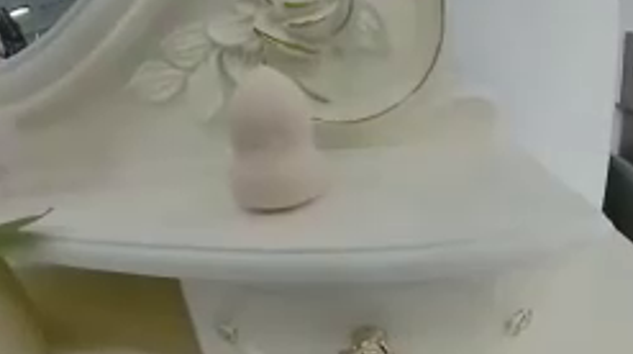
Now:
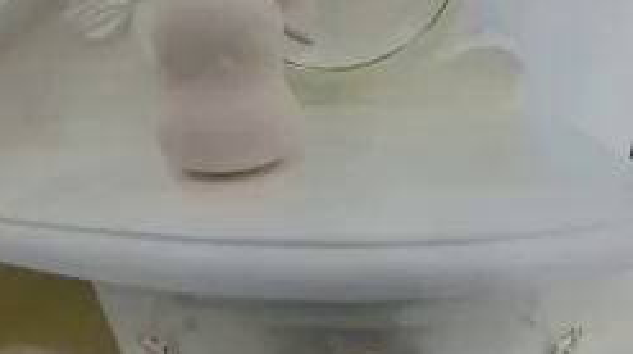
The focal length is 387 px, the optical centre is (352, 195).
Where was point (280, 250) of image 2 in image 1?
[317, 254]
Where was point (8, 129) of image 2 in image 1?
[82, 172]
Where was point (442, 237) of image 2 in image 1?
[411, 244]
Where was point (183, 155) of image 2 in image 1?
[247, 197]
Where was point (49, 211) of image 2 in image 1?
[163, 237]
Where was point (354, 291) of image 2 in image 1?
[360, 277]
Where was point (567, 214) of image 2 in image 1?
[496, 227]
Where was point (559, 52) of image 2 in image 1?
[533, 91]
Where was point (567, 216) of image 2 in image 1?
[496, 229]
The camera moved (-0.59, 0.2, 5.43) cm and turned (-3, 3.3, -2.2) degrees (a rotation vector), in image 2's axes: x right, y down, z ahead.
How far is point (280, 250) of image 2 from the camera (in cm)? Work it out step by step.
Match in image 1: (317, 254)
Lens distortion: small
With the camera's turn undone = (317, 254) rotated by (3, -3.3, 2.2) degrees = (293, 232)
Disparity in y = 232 - 250 = -18 px
Pixels from centre = 232 - 195 = 37 px
Depth = (focal length · move down - pixels from centre · move ahead) / disparity = (387 · 0.2 - 37 · 5.43) / (-18) = (77.4 - 200.91) / (-18) = -123.51 / (-18) = 6.9 cm
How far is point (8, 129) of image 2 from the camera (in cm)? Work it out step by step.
Match in image 1: (82, 172)
Lens distortion: too large to triangulate
Estimated depth ≈ 19.5 cm
